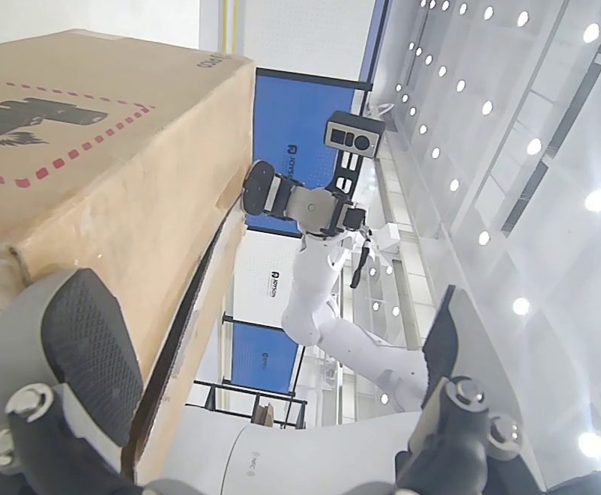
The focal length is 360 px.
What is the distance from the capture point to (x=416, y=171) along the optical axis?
7231 mm

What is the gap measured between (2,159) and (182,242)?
0.094 meters

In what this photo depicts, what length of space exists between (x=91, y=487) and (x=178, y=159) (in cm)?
14.3

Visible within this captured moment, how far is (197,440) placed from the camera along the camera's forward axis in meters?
0.549

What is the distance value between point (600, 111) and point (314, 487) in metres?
5.350

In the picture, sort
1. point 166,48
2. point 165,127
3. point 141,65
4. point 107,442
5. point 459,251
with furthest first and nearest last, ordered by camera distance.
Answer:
point 459,251, point 166,48, point 141,65, point 165,127, point 107,442

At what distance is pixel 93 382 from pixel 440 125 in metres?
7.735

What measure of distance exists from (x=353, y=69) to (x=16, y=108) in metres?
3.016

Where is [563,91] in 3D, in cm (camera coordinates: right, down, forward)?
(331.3, -196.6, 472.8)

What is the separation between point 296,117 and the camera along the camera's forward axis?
3.067m

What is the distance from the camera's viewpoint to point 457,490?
60mm

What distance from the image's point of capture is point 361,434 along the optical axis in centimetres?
54.9

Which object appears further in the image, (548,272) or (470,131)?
(470,131)

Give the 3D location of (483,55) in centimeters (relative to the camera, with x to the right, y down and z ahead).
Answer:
(299.1, -314.3, 616.4)

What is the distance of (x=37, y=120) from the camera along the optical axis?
13.2 cm

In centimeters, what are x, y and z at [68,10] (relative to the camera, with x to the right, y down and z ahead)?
(-19.5, -20.1, 29.2)

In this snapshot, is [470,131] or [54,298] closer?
[54,298]

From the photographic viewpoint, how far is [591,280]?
13.181 ft

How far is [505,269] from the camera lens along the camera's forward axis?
519.8 centimetres

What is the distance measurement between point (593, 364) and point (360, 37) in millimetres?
4024

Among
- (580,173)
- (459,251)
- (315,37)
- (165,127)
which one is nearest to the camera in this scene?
(165,127)

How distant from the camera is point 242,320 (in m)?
4.244

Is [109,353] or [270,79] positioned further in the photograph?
[270,79]
